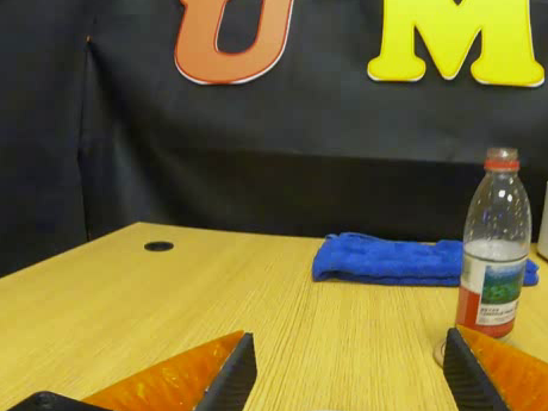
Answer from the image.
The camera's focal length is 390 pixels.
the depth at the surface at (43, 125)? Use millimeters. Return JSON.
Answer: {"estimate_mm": 764}
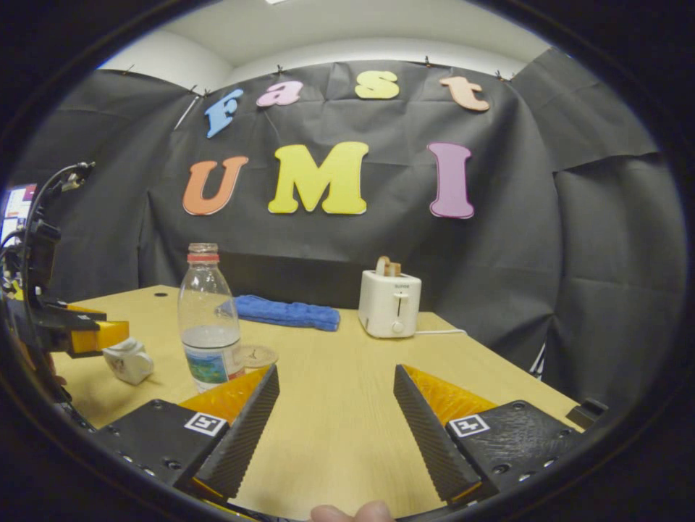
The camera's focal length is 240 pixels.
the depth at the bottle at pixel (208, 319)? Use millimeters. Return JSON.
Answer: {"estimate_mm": 180}
